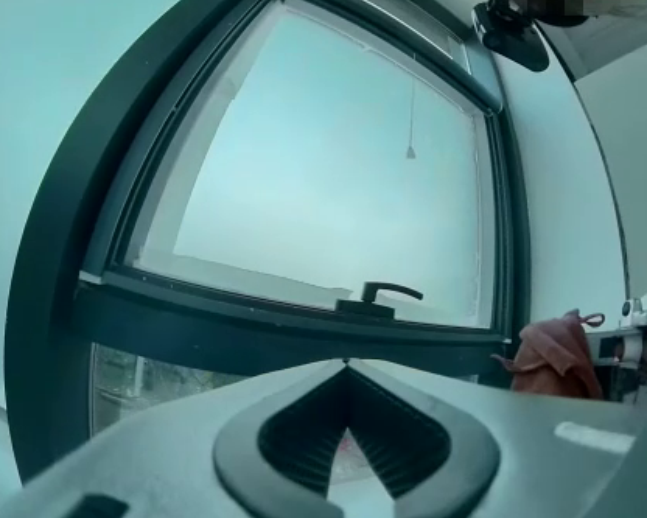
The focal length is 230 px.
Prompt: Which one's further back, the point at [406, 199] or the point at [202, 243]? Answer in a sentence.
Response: Of the point at [406, 199] and the point at [202, 243], the more remote from the camera is the point at [406, 199].

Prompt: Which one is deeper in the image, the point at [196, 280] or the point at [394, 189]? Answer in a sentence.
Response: Comparing the point at [394, 189] with the point at [196, 280], the object at greater depth is the point at [394, 189].

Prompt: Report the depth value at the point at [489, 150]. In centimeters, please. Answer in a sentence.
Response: The range from the camera to the point at [489, 150] is 62.5 centimeters.

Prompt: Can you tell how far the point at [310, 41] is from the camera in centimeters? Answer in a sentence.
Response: The camera depth at the point at [310, 41] is 47.2 centimeters.

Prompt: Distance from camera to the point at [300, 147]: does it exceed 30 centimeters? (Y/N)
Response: Y.

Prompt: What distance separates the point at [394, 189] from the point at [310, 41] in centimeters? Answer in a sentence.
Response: In the real scene, the point at [394, 189] and the point at [310, 41] are separated by 45.0 centimeters, point to point.

